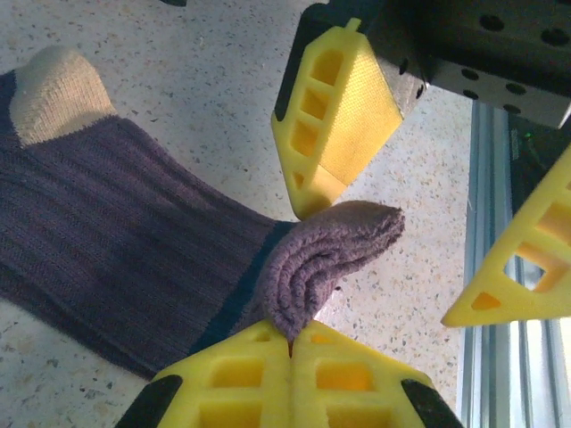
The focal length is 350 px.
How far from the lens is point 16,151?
0.140 meters

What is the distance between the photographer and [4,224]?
0.427 ft

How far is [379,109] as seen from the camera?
0.415 feet

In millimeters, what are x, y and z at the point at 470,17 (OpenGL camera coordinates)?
(54, 57, -100)

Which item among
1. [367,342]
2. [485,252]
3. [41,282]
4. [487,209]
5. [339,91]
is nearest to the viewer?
[339,91]

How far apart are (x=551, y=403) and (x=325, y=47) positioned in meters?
0.273

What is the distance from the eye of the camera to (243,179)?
0.633 ft

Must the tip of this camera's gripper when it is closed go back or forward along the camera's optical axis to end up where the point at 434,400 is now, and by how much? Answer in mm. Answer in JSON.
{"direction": "back", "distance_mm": 37}

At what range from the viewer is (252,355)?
0.233 feet

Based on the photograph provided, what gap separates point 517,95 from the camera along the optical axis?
0.386 feet

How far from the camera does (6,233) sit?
5.11 inches

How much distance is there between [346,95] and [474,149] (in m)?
0.272

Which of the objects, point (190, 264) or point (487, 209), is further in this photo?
point (487, 209)

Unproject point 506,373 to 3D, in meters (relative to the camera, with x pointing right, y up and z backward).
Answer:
(0.144, -0.104, -0.224)

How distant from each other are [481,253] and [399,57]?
0.202 metres

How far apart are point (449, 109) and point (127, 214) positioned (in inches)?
12.20

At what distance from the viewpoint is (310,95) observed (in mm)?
116

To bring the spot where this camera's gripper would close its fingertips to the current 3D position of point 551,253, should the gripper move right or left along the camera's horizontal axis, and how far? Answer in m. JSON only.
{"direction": "right", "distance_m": 0.059}

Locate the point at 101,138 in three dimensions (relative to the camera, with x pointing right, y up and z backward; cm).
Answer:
(-8.6, 3.5, -16.1)

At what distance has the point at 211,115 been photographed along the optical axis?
0.660ft

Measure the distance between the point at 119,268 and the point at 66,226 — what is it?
0.088ft

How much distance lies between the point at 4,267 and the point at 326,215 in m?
0.121

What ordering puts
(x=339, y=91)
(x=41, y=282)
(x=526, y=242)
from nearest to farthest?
(x=526, y=242), (x=339, y=91), (x=41, y=282)

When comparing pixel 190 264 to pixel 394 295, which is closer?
pixel 190 264

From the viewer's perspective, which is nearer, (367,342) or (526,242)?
(526,242)

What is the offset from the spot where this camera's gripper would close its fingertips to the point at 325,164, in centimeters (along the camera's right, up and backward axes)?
(1.2, 5.1, -2.4)

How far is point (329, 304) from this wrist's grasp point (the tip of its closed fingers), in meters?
0.096
